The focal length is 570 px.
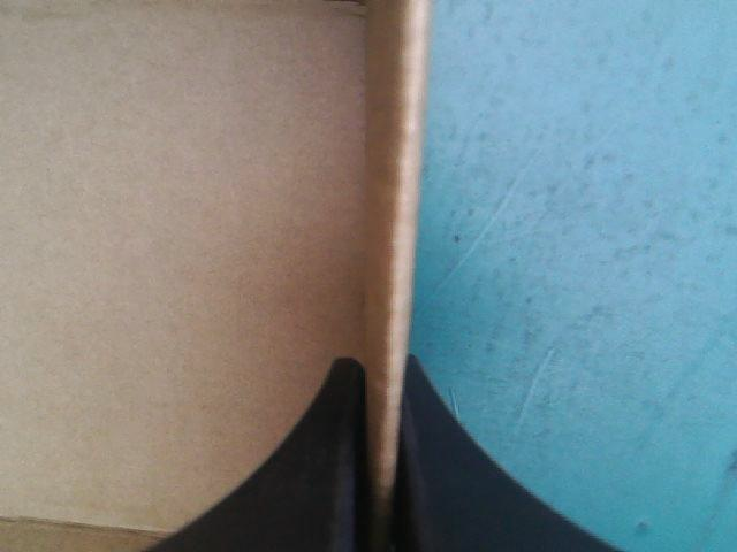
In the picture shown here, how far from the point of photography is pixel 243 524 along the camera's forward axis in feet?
0.210

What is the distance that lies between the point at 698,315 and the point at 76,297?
0.651 ft

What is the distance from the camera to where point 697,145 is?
0.590 ft

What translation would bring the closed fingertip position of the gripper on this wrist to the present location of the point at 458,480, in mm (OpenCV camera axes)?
(11, -2, -48)

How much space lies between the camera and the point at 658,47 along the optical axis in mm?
177

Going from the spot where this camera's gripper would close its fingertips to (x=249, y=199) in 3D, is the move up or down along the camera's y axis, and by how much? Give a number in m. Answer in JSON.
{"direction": "up", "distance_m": 0.047}

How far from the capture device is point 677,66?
17.7 centimetres

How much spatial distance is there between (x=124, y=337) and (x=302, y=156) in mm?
81

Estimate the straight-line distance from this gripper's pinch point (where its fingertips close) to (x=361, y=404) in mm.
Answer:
24

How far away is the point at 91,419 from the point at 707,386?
0.202 metres

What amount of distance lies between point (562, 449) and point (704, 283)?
0.071 m

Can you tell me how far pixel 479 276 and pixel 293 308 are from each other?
62mm

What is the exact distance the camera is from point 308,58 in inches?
6.41

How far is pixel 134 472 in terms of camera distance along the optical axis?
191 millimetres

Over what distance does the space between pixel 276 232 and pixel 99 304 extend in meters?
0.061

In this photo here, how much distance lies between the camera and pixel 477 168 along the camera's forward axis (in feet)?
0.604

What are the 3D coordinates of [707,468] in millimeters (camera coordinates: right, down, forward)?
(113, 73, 191)

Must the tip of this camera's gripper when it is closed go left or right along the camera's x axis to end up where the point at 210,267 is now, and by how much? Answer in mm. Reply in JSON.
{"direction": "left", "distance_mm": 50}

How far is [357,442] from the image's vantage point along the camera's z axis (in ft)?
0.292

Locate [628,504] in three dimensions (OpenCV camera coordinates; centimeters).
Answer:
(8.8, 8.6, 19.3)

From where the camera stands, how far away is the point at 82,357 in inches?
7.23

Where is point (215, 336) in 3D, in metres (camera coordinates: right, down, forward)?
(-0.048, 0.027, 0.179)
